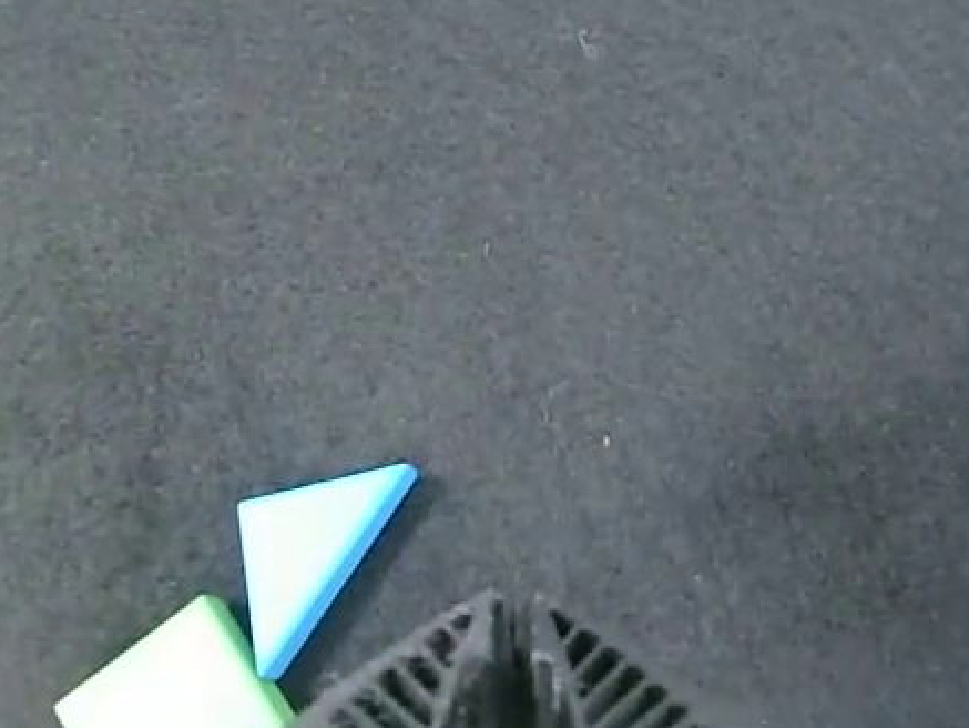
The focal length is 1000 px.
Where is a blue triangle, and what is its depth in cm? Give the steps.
Position in the image: (309, 533)
Edges: (241, 504), (346, 578)
Apparent span = √((346 − 241)² + (578 − 504)²) = 128 px
True span ≈ 2.5 cm
Depth = focal length × true span ÷ apparent span = 1000 × 2.5 ÷ 128 = 19.5 cm
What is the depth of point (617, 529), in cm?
18.9
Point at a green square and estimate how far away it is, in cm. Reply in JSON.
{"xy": [176, 715], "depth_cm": 18.4}
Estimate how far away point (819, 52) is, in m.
0.205
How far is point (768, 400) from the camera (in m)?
0.191
